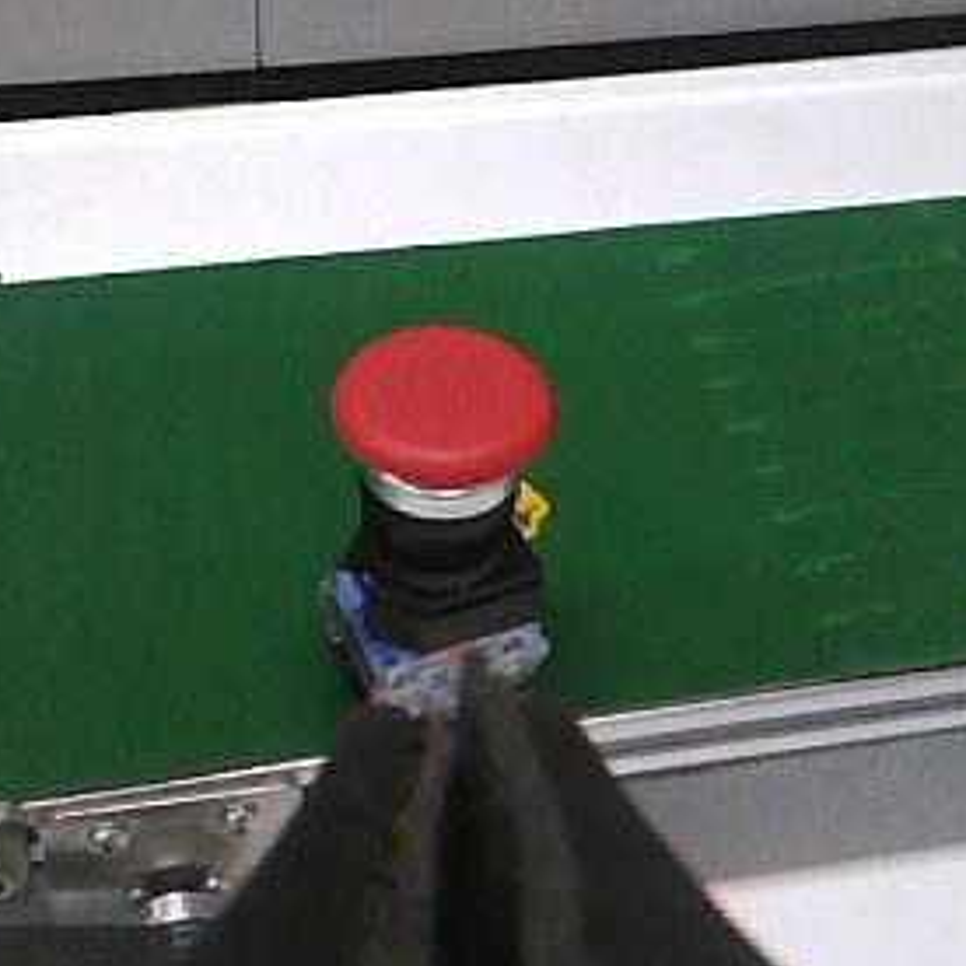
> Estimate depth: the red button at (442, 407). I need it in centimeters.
29.1 centimeters.
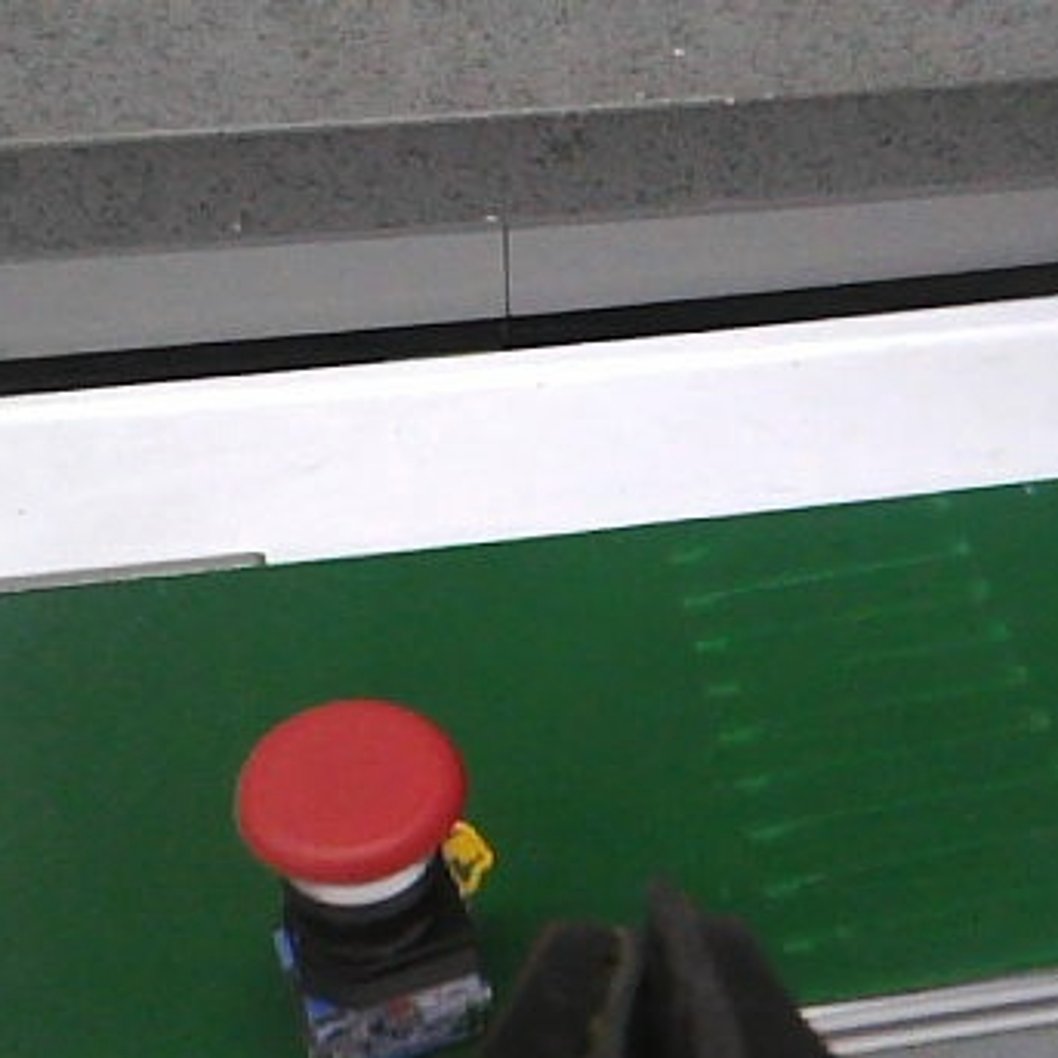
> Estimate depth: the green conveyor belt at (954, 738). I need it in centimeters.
35.9 centimeters.
